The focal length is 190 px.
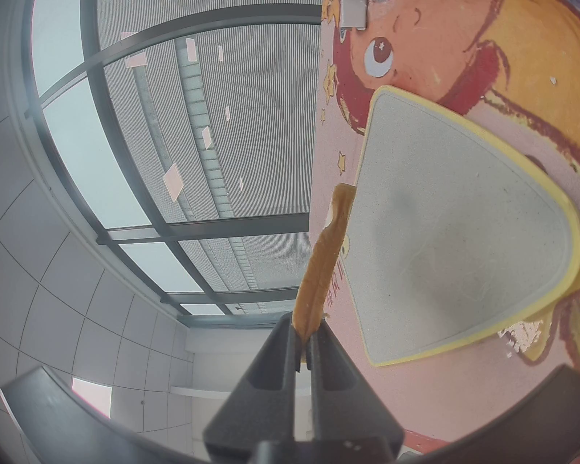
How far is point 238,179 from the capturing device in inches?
54.44

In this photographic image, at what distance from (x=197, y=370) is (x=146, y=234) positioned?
9.458ft

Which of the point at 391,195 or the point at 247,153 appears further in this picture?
the point at 247,153

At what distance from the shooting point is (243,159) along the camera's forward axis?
4.165ft

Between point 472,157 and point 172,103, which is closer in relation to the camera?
point 472,157

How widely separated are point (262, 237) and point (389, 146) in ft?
5.694

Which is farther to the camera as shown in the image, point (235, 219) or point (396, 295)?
point (235, 219)

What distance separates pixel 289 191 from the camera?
150.6 cm

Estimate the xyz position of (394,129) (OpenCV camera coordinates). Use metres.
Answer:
(0.086, -0.085, 0.129)

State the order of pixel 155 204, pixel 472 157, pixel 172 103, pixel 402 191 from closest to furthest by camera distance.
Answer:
pixel 472 157
pixel 402 191
pixel 172 103
pixel 155 204

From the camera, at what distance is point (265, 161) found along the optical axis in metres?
1.295

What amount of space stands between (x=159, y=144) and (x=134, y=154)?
0.244 meters

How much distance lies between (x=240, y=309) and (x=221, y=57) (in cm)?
320.8

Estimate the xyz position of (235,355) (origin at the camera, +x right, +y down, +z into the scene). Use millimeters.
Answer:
(-1010, 2225, 3037)

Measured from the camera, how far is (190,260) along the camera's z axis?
2026 millimetres

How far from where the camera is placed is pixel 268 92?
3.111 feet

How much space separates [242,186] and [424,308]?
146.3 centimetres

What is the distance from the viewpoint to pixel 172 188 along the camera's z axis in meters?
1.375

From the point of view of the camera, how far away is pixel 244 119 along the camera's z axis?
1060mm

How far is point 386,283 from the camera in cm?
17.1

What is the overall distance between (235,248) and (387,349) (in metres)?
1.884

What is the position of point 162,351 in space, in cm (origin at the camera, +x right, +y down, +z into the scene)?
(-197.4, 184.4, 234.4)

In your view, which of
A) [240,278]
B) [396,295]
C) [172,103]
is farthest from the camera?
[240,278]
